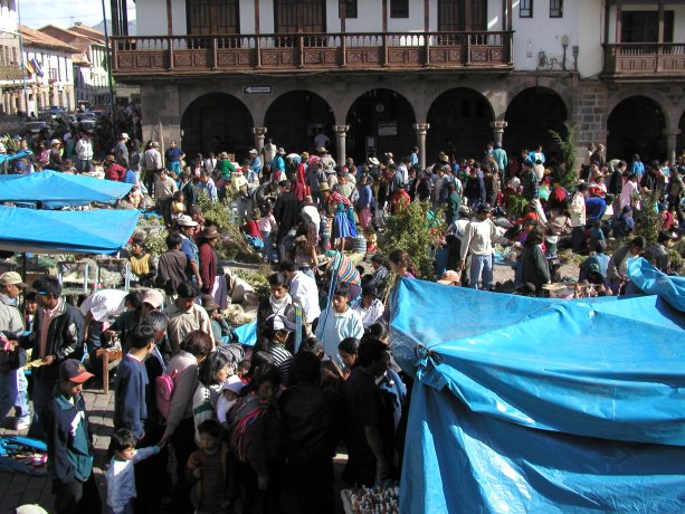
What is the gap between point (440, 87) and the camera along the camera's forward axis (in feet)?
86.0

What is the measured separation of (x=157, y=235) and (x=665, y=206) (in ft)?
32.8

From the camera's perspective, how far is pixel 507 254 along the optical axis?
16250 millimetres

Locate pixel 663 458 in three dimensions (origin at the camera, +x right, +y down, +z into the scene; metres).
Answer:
(1.98, 1.24, 5.61)

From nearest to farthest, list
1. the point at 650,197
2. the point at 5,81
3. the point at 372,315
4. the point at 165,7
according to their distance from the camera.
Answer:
1. the point at 372,315
2. the point at 650,197
3. the point at 165,7
4. the point at 5,81

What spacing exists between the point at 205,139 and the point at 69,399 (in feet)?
75.5

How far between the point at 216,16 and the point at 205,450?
827 inches

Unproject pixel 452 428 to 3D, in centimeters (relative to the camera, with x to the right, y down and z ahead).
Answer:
(68, 106, 561)

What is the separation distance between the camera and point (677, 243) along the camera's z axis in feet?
48.4

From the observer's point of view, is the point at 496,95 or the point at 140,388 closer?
the point at 140,388

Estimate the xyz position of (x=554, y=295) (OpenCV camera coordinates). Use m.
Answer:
(2.62, 0.48, 11.25)

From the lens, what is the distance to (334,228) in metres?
15.9

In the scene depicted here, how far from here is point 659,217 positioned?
15.7 metres

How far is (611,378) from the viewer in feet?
18.2

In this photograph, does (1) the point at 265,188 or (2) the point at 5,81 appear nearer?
(1) the point at 265,188

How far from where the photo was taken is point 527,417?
18.5 ft

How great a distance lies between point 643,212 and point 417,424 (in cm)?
1140

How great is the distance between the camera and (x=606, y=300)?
669 centimetres

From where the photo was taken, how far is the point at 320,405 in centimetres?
650

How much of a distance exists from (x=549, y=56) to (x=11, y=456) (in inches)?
857

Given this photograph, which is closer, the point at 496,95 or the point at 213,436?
the point at 213,436

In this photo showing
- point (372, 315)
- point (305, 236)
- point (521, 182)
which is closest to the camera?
point (372, 315)

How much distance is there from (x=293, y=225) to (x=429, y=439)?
9575mm
